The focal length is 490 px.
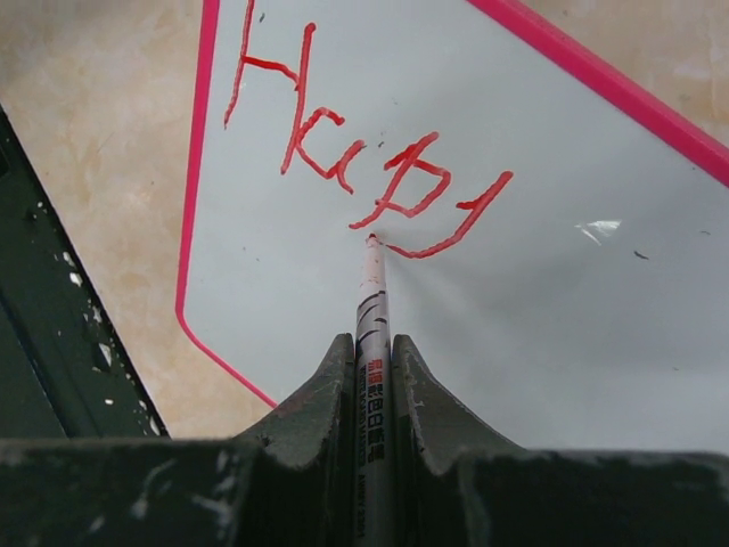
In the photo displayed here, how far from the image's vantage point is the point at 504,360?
19.5 centimetres

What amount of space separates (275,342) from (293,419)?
201 mm

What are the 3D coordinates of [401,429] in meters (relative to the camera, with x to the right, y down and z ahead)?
(0.006, 0.025, 0.079)

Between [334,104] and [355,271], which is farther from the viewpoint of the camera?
[355,271]

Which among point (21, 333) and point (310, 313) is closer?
point (310, 313)

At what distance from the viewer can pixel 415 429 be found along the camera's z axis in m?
0.077

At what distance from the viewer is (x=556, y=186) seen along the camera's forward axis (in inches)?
5.66

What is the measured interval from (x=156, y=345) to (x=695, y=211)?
35.2 centimetres

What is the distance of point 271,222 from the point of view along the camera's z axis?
224 millimetres

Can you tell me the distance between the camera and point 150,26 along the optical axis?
0.376m

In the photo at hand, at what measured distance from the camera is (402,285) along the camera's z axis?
0.663 feet

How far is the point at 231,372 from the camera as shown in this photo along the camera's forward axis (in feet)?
1.084

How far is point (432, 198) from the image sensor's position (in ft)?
0.559

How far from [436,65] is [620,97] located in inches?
2.02

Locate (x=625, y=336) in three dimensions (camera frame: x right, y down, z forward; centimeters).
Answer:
(8.7, 2.1, 15.9)

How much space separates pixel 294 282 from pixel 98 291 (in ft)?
0.711

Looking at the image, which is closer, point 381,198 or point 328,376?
point 328,376
